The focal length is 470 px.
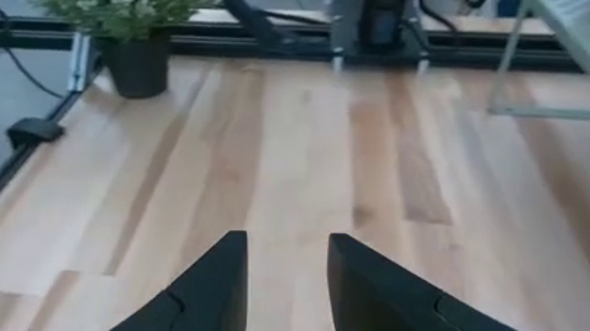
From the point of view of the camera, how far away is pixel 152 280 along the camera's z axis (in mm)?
345

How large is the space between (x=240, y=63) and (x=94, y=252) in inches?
13.70

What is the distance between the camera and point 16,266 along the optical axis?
0.347 metres

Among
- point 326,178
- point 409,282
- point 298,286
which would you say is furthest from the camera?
point 326,178

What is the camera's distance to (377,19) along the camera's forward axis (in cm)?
60.8

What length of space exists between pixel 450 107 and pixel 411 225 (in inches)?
8.19

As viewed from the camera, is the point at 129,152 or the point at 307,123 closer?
the point at 129,152

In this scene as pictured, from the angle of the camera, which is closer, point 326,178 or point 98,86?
point 326,178

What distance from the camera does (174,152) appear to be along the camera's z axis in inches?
18.55

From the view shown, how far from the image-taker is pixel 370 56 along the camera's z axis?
619 millimetres

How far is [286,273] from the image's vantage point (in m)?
0.358

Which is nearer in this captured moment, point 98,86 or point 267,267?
point 267,267

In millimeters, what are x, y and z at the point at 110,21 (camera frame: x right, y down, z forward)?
(-177, -139, 439)

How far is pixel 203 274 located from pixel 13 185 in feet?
1.381

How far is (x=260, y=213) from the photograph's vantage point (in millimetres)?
408

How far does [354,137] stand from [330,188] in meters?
0.087

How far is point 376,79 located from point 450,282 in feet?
1.024

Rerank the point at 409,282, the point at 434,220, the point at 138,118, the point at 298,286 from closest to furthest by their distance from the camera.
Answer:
the point at 409,282, the point at 298,286, the point at 434,220, the point at 138,118

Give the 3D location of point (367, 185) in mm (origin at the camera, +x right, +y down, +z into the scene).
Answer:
(65, 19, 443)

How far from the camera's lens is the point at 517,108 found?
0.558 m

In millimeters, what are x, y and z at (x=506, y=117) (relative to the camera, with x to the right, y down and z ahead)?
(228, -52, 545)

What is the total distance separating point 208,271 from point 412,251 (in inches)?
12.72

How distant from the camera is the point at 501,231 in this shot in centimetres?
40.5
